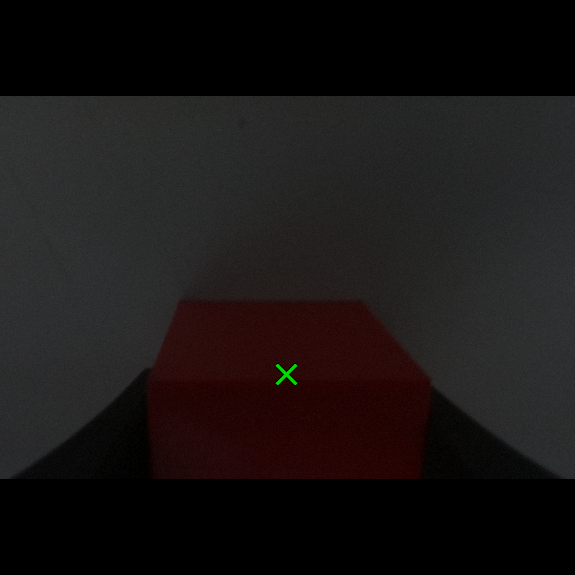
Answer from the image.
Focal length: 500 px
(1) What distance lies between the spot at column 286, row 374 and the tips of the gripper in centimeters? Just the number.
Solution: 2.6
